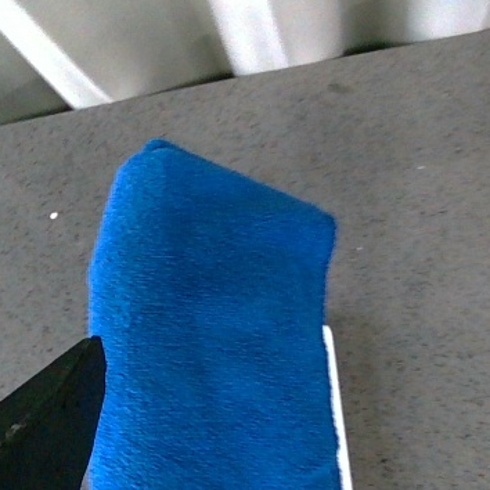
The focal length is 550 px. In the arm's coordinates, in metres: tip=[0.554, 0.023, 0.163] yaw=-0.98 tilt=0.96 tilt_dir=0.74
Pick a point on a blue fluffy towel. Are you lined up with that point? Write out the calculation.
Blue fluffy towel: pixel (213, 471)
Going straight down, the gripper lands at: (364, 449)
Gap right in the image ≈ -0.052 m
Gap up in the image ≈ -0.016 m
Image right, in the arm's axes = (cos(yaw), sin(yaw)) = (cos(-0.98), sin(-0.98)) = (0.557, -0.830)
Image up, in the arm's axes = (-sin(yaw), cos(yaw)) = (0.830, 0.557)
Move = gap right · image right + gap up · image up = -0.052 · (0.557, -0.830) + (-0.016) · (0.830, 0.557) = (-0.042, 0.034) m
New position = tip + move = (0.554, 0.023) + (-0.042, 0.034) = (0.512, 0.057) m
Length of the move = √((-0.042)² + 0.034²) = 0.054 m
Lined up (within 0.02 m)? 0.054 ≥ 0.02, so no
